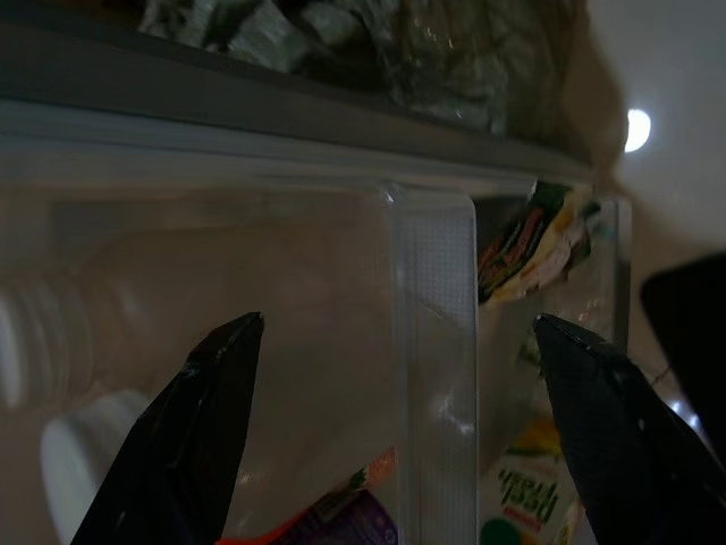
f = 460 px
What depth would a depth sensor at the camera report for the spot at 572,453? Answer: The spot at 572,453 appears at a camera distance of 0.092 meters.
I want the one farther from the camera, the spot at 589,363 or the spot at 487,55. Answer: From the camera's viewpoint, the farther of the spot at 589,363 and the spot at 487,55 is the spot at 487,55.
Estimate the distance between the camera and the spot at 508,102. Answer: The range from the camera to the spot at 508,102 is 0.519 meters.
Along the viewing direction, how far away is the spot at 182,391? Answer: The estimated depth of the spot at 182,391 from the camera is 0.077 meters.
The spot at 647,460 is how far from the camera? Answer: The distance between the lens and the spot at 647,460 is 0.068 meters.
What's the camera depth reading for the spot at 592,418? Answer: The distance between the camera and the spot at 592,418 comes out to 0.083 meters.
